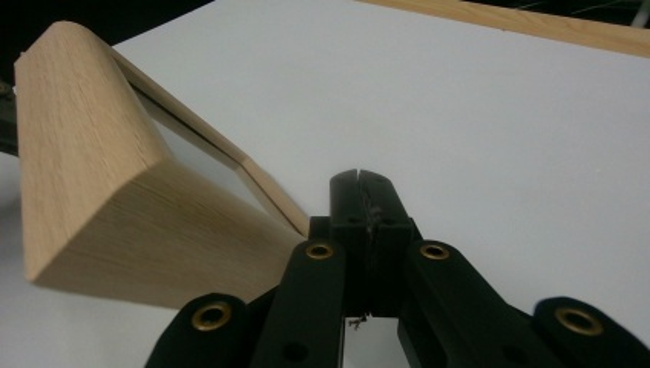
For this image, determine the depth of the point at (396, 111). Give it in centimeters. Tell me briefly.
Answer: Depth: 25.3 centimetres.
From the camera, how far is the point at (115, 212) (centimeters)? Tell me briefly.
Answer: The depth is 6.5 centimetres.
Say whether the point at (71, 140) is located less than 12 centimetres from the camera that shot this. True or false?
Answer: true
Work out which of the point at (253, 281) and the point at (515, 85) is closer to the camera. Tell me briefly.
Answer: Going with the point at (253, 281).
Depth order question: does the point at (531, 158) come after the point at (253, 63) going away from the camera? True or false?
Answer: false
